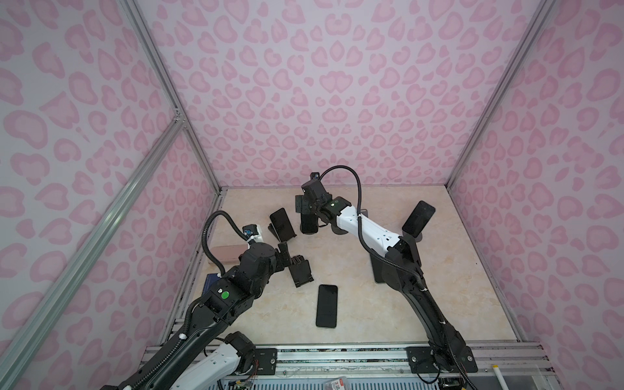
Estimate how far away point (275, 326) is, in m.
0.82
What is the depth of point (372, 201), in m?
1.18
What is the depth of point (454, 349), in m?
0.65
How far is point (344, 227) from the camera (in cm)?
69.8
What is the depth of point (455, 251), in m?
1.01
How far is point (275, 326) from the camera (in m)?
0.82
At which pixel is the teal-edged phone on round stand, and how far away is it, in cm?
(326, 306), 84.9 cm
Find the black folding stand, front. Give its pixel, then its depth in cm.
(300, 277), 89.5 cm
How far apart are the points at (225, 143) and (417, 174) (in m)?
0.92
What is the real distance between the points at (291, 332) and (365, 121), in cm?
84.3
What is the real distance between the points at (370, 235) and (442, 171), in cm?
79.0
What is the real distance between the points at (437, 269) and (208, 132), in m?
1.09
